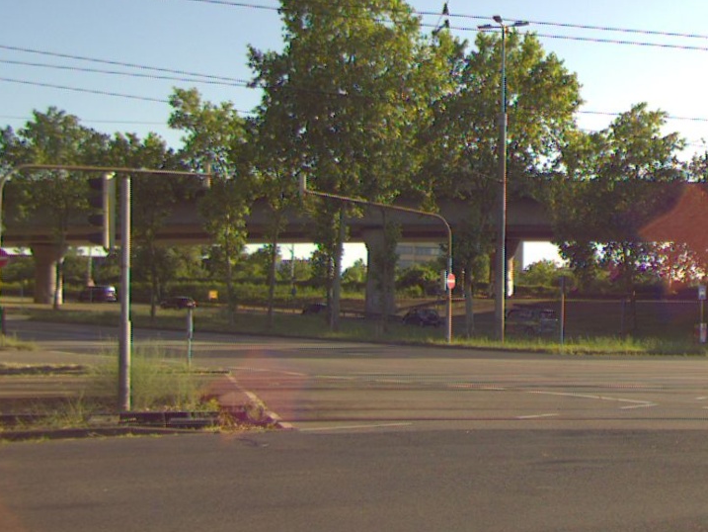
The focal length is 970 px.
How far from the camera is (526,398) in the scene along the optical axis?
50.8 ft

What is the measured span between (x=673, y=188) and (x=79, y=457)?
235 ft

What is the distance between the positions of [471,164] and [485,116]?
382 cm

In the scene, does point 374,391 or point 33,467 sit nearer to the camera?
point 33,467

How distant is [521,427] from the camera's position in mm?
11606

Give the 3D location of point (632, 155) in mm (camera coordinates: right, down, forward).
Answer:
(21045, -8058, 71475)

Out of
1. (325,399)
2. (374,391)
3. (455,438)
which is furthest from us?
(374,391)

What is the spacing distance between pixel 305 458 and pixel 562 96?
42.1 m

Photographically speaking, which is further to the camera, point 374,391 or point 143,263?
point 143,263

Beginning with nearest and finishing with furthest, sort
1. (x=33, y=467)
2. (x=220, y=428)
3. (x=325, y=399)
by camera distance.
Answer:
1. (x=33, y=467)
2. (x=220, y=428)
3. (x=325, y=399)

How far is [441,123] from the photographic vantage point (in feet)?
183

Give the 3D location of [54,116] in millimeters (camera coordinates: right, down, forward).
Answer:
(-21401, -10476, 76670)

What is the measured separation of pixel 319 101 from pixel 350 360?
71.9ft

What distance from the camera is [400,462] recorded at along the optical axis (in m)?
8.95

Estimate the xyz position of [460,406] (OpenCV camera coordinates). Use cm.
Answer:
(154, 193, 1386)

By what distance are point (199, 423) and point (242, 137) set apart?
138 feet

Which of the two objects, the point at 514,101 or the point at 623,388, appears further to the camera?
the point at 514,101

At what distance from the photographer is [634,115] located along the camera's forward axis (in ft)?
234

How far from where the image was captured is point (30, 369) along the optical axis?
20.8 meters

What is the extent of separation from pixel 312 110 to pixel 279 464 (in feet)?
121

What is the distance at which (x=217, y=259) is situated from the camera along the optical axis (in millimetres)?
53812

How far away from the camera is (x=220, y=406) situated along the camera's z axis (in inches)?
568

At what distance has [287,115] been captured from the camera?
47337mm
